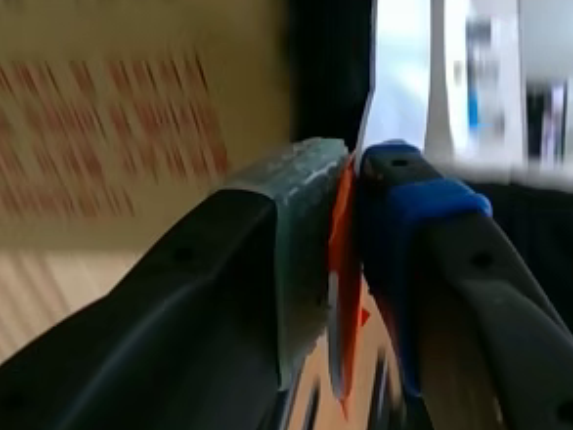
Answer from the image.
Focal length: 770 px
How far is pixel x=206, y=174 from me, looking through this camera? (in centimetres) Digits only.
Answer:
13.9
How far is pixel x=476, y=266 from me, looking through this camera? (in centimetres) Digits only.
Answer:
8.8
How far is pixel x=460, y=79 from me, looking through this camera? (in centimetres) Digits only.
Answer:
229.6
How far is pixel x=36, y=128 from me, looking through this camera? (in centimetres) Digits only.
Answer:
14.4
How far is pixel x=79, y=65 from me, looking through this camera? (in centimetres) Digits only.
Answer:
13.1
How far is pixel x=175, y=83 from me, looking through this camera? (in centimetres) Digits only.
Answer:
12.7
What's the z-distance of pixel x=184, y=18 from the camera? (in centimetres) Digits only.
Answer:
11.8
